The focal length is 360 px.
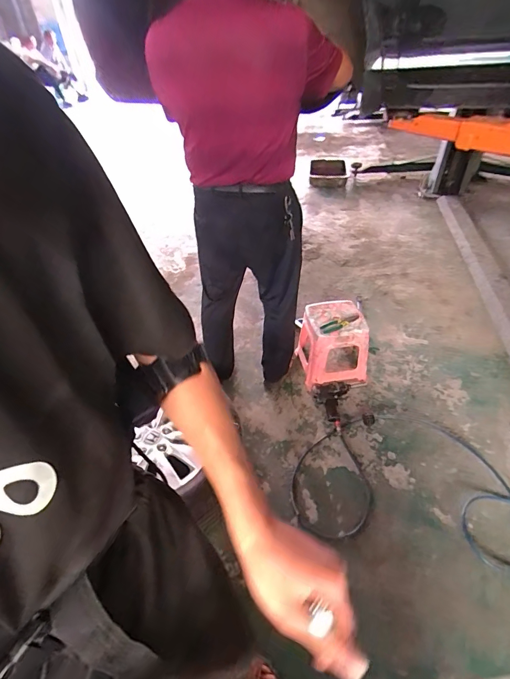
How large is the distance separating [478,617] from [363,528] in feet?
1.219

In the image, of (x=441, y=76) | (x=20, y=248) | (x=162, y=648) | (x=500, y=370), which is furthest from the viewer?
(x=500, y=370)

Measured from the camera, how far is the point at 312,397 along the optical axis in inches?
63.07

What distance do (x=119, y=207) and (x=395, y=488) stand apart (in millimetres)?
1387

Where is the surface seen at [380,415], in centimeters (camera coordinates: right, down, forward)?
(52.5, 32.0, 152.8)

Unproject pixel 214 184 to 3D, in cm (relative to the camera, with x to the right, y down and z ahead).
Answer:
(-12.8, -49.5, 116.2)

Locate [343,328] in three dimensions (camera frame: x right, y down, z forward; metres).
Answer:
(0.362, -0.044, 1.489)

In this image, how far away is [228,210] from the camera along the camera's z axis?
1.193m

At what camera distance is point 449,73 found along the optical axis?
43.02 inches

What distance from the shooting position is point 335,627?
0.283m

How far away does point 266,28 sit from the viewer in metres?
0.849

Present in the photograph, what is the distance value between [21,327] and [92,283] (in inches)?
2.88

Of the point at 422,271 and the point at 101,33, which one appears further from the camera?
the point at 422,271

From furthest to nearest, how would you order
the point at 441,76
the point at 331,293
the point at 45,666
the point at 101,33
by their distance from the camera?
the point at 331,293 > the point at 101,33 > the point at 441,76 > the point at 45,666

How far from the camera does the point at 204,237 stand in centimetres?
133.4

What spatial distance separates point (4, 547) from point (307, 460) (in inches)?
51.51

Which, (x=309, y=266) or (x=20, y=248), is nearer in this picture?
(x=20, y=248)

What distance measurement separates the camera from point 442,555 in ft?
3.810

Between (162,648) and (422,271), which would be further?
(422,271)

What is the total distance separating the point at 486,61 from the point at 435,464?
1311 millimetres

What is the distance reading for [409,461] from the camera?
1395 millimetres

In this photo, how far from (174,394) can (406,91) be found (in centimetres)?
140.0

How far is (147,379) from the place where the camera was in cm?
36.8
